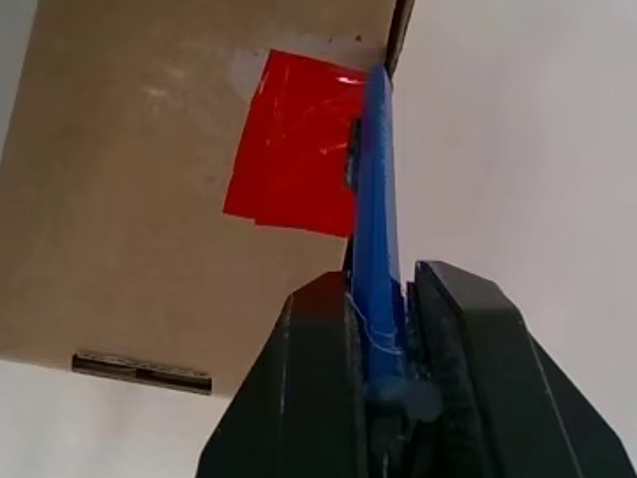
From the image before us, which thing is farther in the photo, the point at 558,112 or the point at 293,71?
the point at 558,112

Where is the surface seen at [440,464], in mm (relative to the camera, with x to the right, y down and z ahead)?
(12, 23, 71)

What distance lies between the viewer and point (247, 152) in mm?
142

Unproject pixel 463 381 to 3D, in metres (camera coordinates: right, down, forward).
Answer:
(0.014, 0.014, 0.068)

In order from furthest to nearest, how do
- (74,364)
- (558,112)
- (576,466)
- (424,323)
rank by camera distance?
(558,112), (74,364), (424,323), (576,466)

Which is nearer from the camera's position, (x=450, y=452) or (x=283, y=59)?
(x=450, y=452)

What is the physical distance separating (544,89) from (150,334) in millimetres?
170

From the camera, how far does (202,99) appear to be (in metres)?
0.141

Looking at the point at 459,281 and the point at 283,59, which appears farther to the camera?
the point at 283,59

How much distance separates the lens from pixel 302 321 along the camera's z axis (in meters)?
0.074

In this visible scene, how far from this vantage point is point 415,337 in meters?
0.083

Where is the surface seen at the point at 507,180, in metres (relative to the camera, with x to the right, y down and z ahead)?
(0.066, -0.020, 0.240)

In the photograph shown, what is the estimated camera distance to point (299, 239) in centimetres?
14.2

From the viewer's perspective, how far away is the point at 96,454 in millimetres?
233

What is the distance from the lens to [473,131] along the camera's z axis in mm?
239

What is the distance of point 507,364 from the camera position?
0.226ft

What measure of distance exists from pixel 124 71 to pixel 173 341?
0.178 feet

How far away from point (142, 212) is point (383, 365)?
78 mm

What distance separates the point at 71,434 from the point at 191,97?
0.142 metres

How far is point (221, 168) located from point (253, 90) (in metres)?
0.017

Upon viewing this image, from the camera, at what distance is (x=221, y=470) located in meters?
0.062

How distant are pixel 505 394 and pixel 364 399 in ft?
0.044

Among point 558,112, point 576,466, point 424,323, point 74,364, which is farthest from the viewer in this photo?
point 558,112
